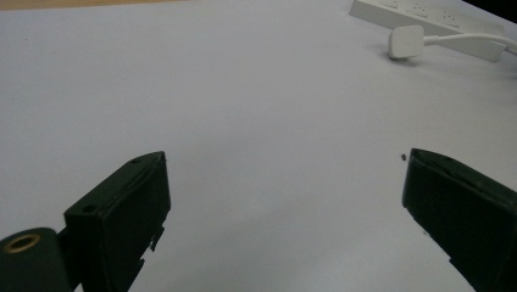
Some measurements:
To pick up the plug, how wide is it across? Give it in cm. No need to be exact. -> 4 cm
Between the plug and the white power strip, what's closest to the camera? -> The plug
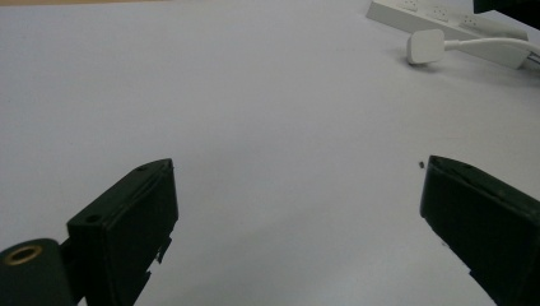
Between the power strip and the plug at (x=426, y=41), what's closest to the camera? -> The plug
